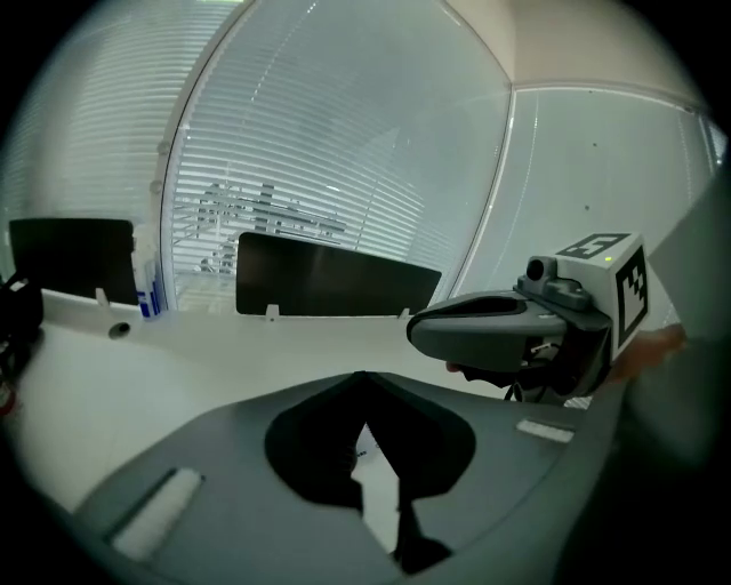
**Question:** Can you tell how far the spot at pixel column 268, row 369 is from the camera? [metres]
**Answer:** 0.325 m.

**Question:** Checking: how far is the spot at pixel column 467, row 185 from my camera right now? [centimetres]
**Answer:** 64.5 cm.

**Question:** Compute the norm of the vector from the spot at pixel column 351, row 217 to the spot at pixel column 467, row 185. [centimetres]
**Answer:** 58.9 cm.

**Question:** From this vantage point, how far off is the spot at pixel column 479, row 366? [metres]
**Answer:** 0.089 m.

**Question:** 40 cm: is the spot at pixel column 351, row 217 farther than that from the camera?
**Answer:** Yes.

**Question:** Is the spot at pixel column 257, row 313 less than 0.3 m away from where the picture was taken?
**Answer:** No.

